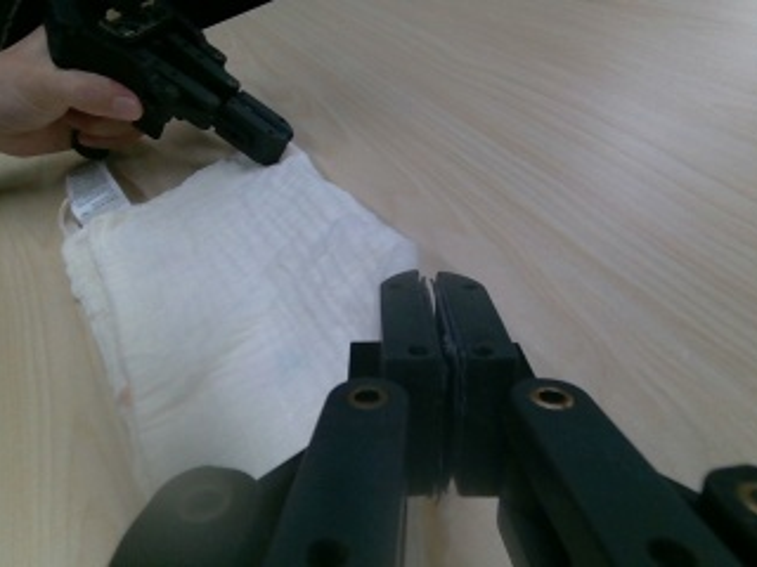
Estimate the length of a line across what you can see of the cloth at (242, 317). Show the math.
Real size ≈ 14.7 cm
Opposite edges: (107, 366), (414, 256)
Size in the image = √((414 - 107)² + (366 - 256)²) = 326 px
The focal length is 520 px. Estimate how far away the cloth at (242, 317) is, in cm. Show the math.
Distance = focal length · real size / size in the image = 520 · 14.7 / 326 = 23.4 cm
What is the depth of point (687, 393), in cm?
17.3
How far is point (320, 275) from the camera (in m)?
0.242
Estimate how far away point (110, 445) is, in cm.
20.2
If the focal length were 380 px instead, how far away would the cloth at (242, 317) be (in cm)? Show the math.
Distance = focal length · real size / size in the image = 380 · 14.7 / 326 = 17.1 cm
